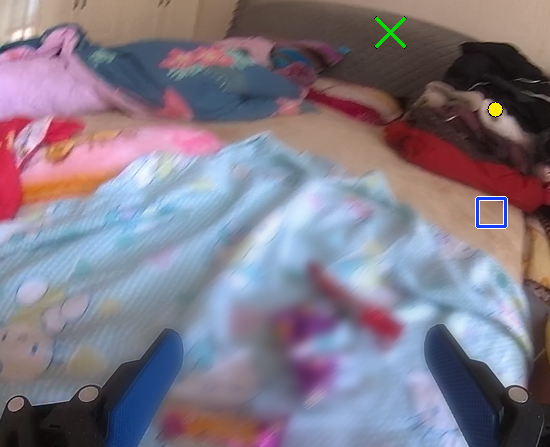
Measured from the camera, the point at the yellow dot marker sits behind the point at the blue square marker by 5.7 in.
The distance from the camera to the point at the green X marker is 50.4 in.
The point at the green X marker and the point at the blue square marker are 48.1 in apart.
